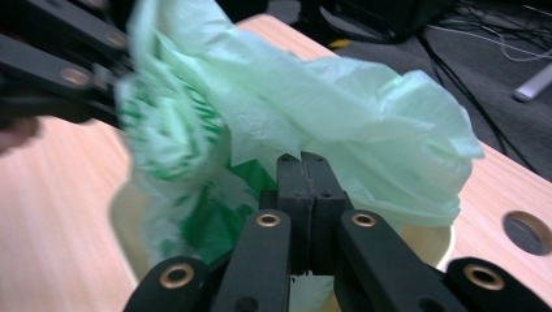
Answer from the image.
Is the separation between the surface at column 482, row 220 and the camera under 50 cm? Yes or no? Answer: Yes
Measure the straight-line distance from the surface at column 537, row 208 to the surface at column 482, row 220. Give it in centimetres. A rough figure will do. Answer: 7
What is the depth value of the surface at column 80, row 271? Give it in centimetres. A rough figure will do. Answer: 28
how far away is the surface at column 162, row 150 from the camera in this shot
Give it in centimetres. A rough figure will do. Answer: 9
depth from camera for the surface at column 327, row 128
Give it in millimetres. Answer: 125
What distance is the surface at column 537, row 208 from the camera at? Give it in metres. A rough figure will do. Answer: 0.32
